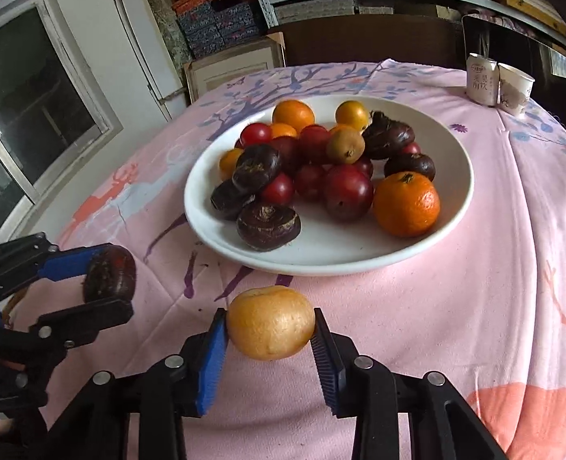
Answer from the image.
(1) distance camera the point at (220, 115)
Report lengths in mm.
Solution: Approx. 443 millimeters.
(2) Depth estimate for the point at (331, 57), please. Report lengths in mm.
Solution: Approx. 988 millimeters.
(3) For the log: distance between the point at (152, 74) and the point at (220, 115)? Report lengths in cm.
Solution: Approx. 117.8 centimeters.
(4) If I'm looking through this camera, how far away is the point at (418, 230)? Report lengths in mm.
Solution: Approx. 136 millimeters.
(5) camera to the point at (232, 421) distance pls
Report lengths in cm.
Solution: Approx. 10.9 centimeters.
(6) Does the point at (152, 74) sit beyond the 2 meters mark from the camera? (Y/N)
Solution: N.
